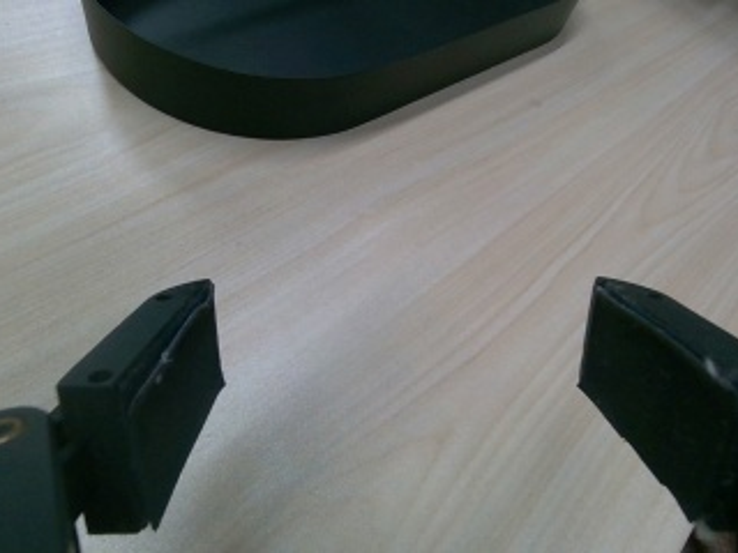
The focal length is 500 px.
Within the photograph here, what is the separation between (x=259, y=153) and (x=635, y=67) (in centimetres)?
24.0

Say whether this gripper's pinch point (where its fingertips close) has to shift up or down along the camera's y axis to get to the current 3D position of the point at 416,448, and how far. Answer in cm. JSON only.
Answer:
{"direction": "down", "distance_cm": 4.3}

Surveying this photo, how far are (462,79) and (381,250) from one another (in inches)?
4.67

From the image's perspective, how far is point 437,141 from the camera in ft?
0.731

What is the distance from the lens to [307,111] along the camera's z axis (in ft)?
0.631

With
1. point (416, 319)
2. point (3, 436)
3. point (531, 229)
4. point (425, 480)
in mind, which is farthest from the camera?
point (531, 229)

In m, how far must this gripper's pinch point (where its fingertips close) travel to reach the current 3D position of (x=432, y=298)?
0.065

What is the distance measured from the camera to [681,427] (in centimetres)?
7.4

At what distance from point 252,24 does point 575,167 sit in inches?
6.56

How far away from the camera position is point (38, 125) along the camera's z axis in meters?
0.177

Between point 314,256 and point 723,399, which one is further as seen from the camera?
point 314,256

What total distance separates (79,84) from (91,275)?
89 mm

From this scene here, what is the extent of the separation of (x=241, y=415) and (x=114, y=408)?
0.081 meters

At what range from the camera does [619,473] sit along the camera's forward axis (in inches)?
6.19

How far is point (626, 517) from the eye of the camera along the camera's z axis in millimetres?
150

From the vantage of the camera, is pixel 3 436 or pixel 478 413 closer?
pixel 3 436

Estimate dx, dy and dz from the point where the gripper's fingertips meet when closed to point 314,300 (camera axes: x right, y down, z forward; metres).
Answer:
(-0.024, 0.000, 0.052)

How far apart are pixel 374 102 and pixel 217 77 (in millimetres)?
67

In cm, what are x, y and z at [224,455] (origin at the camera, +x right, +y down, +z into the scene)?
(-3.9, 4.8, 13.4)

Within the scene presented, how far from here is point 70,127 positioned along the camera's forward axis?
18.0cm

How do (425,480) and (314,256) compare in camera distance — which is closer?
(425,480)

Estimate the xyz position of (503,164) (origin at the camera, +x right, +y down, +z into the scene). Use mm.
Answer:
(60, -50, 225)

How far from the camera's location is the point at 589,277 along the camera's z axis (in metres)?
0.199

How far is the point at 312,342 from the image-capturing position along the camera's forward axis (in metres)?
0.157

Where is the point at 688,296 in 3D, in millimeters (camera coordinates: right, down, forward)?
(130, 8, 207)

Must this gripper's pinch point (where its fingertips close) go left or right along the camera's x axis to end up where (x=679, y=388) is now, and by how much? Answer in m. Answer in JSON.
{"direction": "right", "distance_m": 0.039}

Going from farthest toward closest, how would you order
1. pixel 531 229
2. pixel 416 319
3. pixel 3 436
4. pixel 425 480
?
pixel 531 229 → pixel 416 319 → pixel 425 480 → pixel 3 436
